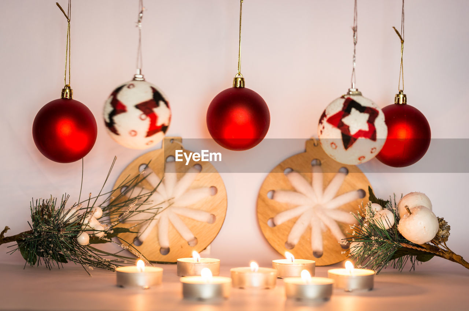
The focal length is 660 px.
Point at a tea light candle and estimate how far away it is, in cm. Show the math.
Pixel: (308, 287)
Endpoints: (285, 286), (331, 288)
Size in pixels = sqrt((331 - 285)**2 + (288 - 286)**2) = 46 px
True size ~ 3.8 cm
Depth = focal length * true size / size in pixels = 660 * 3.8 / 46 = 54.5 cm
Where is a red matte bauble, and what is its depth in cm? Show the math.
Pixel: (65, 130)
Endpoints: (32, 131), (97, 130)
Size in pixels = sqrt((97 - 32)**2 + (131 - 130)**2) = 65 px
True size ~ 6.0 cm
Depth = focal length * true size / size in pixels = 660 * 6.0 / 65 = 60.9 cm
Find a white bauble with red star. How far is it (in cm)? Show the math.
Pixel: (353, 129)
Endpoints: (350, 164), (354, 90)
Size in pixels = sqrt((354 - 350)**2 + (164 - 90)**2) = 74 px
True size ~ 6.5 cm
Depth = focal length * true size / size in pixels = 660 * 6.5 / 74 = 58.0 cm
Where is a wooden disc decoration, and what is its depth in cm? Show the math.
Pixel: (311, 205)
Endpoints: (295, 257), (326, 154)
Size in pixels = sqrt((326 - 295)**2 + (257 - 154)**2) = 108 px
True size ~ 11.1 cm
Depth = focal length * true size / size in pixels = 660 * 11.1 / 108 = 67.8 cm
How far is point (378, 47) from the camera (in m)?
0.709
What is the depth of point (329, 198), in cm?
68.7
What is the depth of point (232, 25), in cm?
70.9
